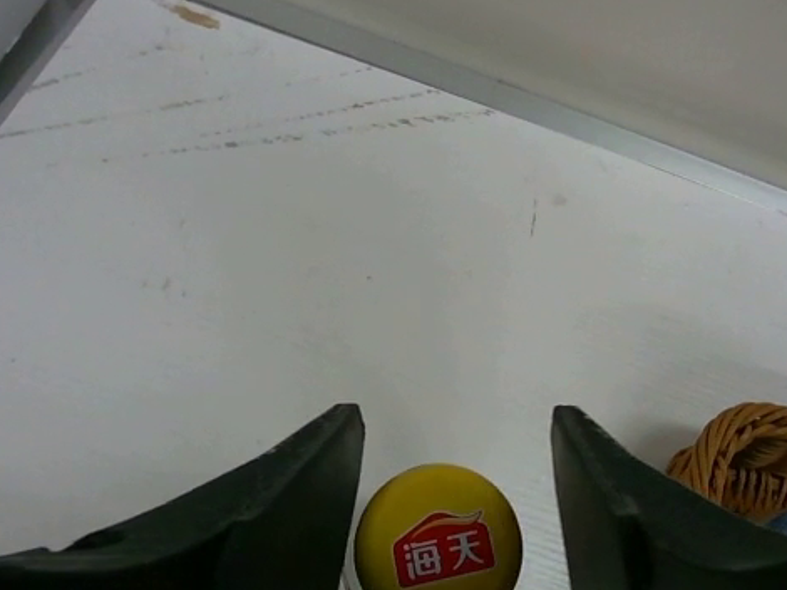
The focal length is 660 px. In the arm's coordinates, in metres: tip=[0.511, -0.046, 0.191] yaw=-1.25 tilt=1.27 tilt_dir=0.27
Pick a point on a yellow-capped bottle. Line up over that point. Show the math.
Yellow-capped bottle: at (432, 569)
Spot straight below the gripper: (409, 518)
Gap right in the picture ≈ -0.006 m, after correcting for the viewing angle (in raw pixels, the point is right of the landing spot)
Gap up in the picture ≈ -0.033 m
Picture right, in the arm's axes = (cos(yaw), sin(yaw)) = (cos(-1.25), sin(-1.25)) = (0.315, -0.949)
Picture up, in the arm's axes = (-sin(yaw), cos(yaw)) = (0.949, 0.315)
Move = gap right × picture right + gap up × picture up = -0.006 × (0.315, -0.949) + (-0.033) × (0.949, 0.315) = (-0.033, -0.005) m
Goal = tip + move = (0.511, -0.046) + (-0.033, -0.005) = (0.478, -0.051) m
Distance to move = √((-0.033)² + (-0.005)²) = 0.033 m
Lined up already (within 0.02 m)? 0.033 ≥ 0.02, so no
